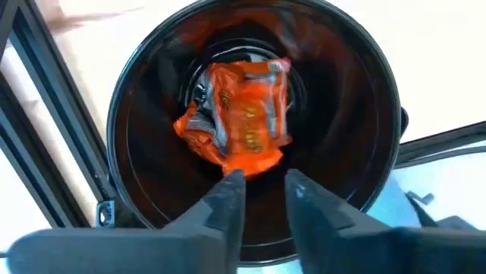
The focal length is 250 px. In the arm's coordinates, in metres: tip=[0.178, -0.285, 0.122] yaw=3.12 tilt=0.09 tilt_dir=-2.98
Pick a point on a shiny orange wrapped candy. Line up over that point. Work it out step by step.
Shiny orange wrapped candy: pixel (247, 117)
Where the gripper would land: (247, 127)
Offset right in the picture ≈ 0.000 m
Offset up in the picture ≈ 0.007 m
Picture right, in the arm's axes = (cos(yaw), sin(yaw)) = (cos(3.12), sin(3.12)) = (-1.000, 0.022)
Picture up, in the arm's axes = (-sin(yaw), cos(yaw)) = (-0.022, -1.000)
Move = offset right * picture right + offset up * picture up = 0.000 * (-1.000, 0.022) + 0.007 * (-0.022, -1.000) = (0.000, -0.007) m
New position = tip + move = (0.178, -0.285) + (0.000, -0.007) = (0.178, -0.292) m
Length of the move = sqrt(0.000^2 + (-0.007)^2) = 0.007 m
Already lined up (within 0.02 m)? 0.007 < 0.02, so yes
